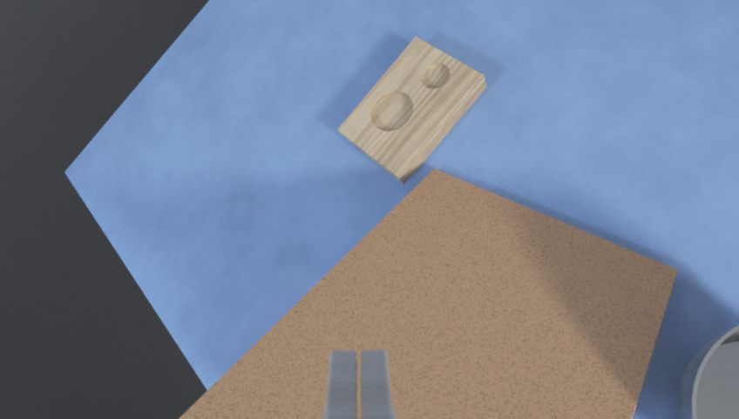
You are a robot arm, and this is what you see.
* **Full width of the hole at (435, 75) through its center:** 21 millimetres
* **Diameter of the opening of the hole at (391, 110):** 33 millimetres
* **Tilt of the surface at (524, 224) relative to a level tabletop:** 35°
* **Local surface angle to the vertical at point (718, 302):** 90°
